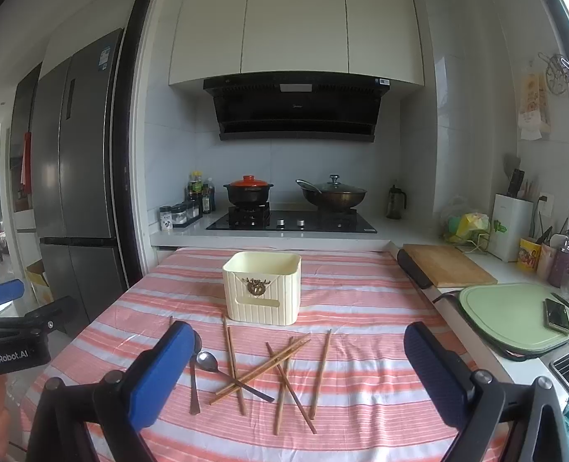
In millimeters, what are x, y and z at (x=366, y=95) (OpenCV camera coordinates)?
(411, -714, 1142)

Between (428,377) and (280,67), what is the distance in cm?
124.2

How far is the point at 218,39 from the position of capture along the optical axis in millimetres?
979

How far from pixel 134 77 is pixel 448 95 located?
54.15 inches

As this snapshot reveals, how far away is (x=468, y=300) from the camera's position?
456mm

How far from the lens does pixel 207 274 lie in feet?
2.60

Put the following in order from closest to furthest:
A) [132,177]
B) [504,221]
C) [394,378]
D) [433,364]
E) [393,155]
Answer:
1. [433,364]
2. [394,378]
3. [504,221]
4. [132,177]
5. [393,155]

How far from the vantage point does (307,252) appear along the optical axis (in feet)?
3.23

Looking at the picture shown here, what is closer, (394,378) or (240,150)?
(394,378)

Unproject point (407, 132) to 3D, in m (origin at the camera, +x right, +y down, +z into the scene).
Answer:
(0.691, -0.575, 1.263)

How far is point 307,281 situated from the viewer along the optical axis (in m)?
0.75

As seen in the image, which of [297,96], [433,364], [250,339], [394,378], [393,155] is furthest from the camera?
[393,155]

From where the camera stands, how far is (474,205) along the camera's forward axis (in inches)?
34.80

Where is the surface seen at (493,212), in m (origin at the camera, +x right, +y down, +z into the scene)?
(0.846, -0.092, 0.777)

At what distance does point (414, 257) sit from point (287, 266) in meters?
0.43

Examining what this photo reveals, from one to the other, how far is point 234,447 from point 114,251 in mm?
1087

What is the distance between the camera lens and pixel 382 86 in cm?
100.5

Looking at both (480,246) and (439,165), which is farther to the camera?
(439,165)

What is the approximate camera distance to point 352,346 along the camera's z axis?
460 millimetres

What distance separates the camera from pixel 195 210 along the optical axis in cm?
133.7

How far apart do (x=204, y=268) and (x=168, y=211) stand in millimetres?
429

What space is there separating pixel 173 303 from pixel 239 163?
108.9 cm

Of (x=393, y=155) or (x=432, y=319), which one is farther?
(x=393, y=155)
